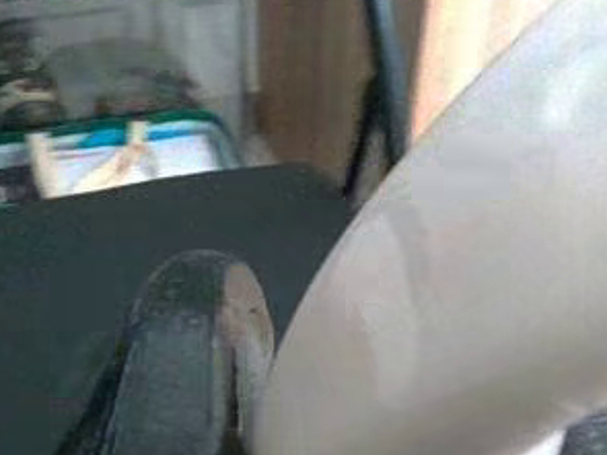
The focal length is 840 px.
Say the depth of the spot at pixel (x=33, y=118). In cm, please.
Approximately 122.1 cm.

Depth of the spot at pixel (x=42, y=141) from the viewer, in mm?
Approximately 1021 mm.

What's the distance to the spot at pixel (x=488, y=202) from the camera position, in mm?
Approximately 66 mm.

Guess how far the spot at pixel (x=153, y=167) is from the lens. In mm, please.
Approximately 1011 mm.

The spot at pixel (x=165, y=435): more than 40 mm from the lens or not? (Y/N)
Y.

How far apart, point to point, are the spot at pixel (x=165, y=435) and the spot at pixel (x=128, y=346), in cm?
Approximately 1.3 cm.

